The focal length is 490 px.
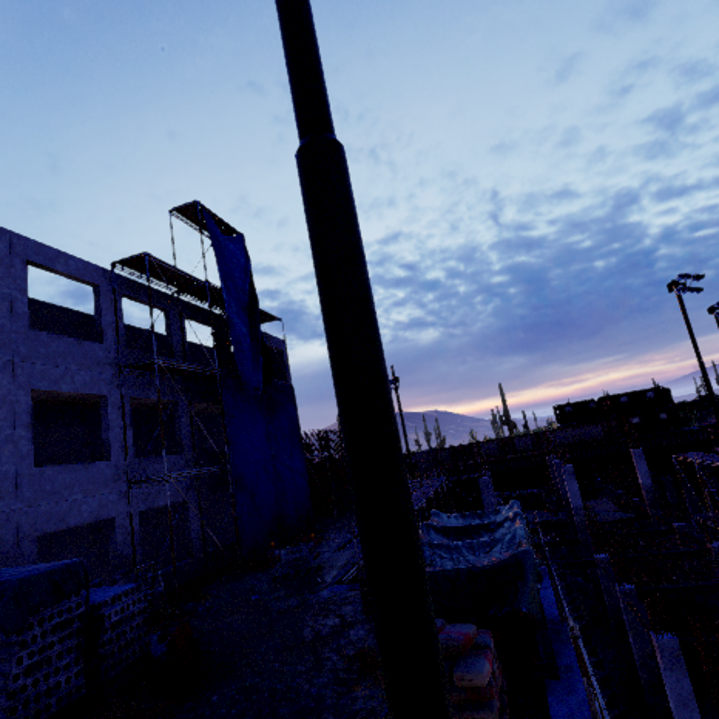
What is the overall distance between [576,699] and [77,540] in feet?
60.3

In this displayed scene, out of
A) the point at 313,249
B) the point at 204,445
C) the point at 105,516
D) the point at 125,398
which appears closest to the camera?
the point at 313,249

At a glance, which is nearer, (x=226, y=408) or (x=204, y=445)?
(x=226, y=408)

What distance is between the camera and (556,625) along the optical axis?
9652mm

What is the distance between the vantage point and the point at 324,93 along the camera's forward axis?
3292 mm

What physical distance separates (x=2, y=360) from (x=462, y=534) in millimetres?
12810

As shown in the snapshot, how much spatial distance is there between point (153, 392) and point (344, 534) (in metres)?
11.6

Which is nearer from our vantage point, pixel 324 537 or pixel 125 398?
pixel 125 398

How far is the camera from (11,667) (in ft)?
25.3

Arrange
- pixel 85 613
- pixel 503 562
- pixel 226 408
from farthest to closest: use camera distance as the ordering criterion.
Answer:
pixel 226 408
pixel 85 613
pixel 503 562

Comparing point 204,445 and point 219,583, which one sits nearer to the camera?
point 219,583

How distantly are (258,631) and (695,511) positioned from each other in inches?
1659

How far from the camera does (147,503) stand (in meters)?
17.3

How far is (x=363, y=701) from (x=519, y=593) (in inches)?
114

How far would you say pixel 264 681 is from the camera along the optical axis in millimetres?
8961

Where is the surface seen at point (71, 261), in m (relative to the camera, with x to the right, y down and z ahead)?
(-9.76, -3.33, 16.12)

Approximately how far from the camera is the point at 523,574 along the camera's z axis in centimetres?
781

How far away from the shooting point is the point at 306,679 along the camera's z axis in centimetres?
889

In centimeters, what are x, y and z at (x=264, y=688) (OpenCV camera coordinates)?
(-169, 576, 877)

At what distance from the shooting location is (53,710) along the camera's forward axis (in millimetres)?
8169

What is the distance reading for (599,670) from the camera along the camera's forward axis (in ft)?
25.8

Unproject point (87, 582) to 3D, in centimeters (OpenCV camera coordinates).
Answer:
(-520, 423, 929)

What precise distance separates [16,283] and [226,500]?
62.3 ft
